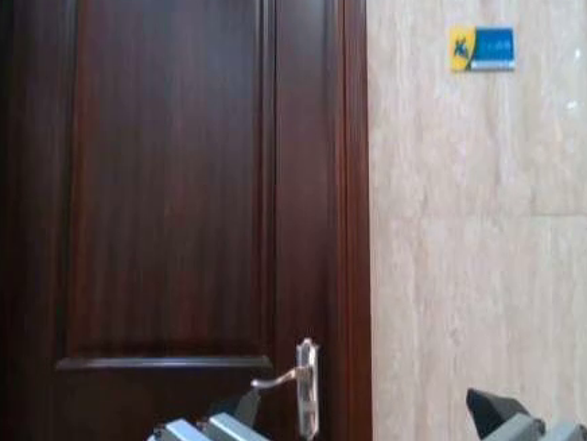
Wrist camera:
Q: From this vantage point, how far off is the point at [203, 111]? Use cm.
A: I'd estimate 94.0 cm.
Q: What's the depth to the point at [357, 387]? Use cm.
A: Roughly 72.3 cm.
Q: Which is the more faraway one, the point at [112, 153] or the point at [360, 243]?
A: I think the point at [112, 153].
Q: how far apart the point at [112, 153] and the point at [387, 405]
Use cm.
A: Looks like 66.7 cm.
